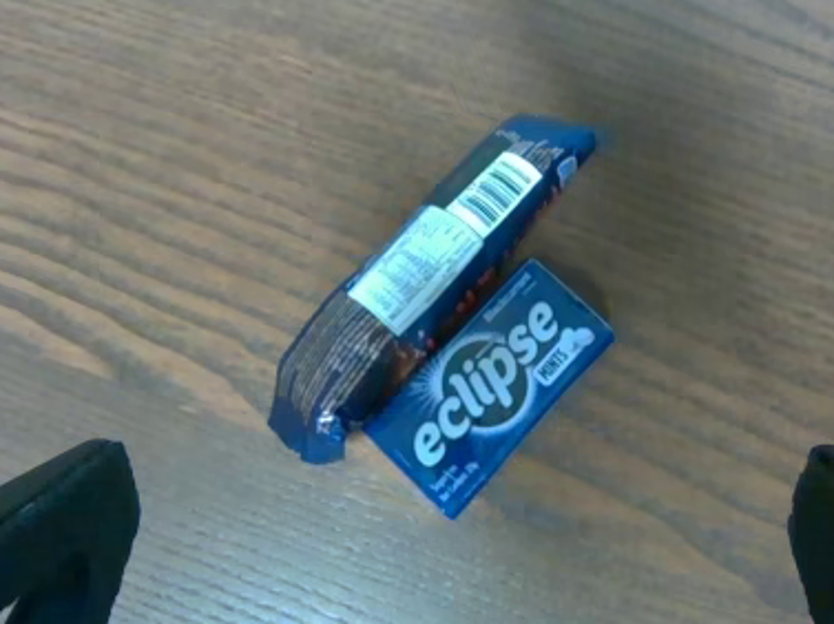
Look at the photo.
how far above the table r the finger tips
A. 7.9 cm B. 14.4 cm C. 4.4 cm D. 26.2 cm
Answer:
B.
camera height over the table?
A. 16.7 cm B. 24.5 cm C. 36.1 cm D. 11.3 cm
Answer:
B.
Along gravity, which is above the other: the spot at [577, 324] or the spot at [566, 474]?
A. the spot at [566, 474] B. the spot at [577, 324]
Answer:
B.
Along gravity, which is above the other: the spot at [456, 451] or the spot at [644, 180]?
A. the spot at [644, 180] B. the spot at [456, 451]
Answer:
B.
